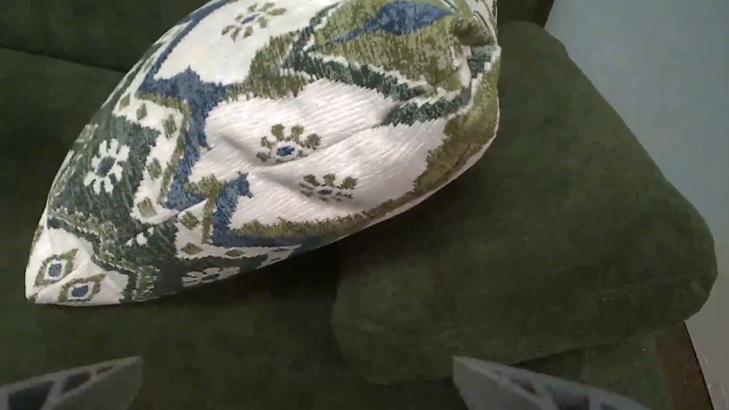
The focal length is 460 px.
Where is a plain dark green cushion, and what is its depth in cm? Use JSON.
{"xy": [564, 244], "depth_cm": 29.9}
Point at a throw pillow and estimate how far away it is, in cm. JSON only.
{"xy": [317, 99], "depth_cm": 23.4}
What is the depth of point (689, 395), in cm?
111.9
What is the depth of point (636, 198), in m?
0.292
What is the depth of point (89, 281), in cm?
40.9
